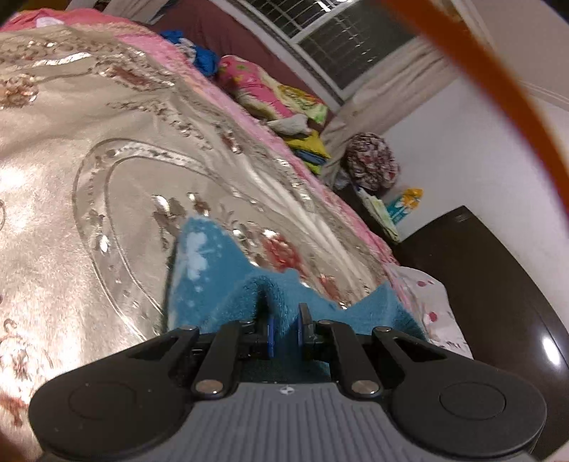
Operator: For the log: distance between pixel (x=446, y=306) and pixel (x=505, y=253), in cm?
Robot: 65.7 cm.
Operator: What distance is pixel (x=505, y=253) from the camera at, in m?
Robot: 1.101 m.
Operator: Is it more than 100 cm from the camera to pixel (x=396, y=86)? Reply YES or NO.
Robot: YES.
